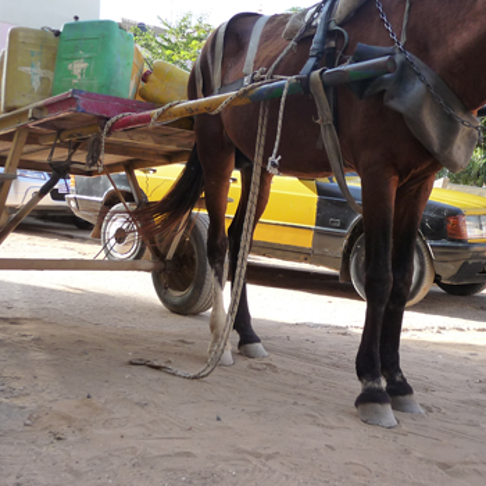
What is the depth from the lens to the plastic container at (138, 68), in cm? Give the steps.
Opposite edges: (138, 46), (132, 99)
True span across the view ≈ 37.5 cm
Span in the image = √((138 − 132)² + (99 − 46)²) = 53 px
Focal length ≈ 660 px
Distance = focal length × true span ÷ span in the image = 660 × 37.5 ÷ 53 = 467.0 cm
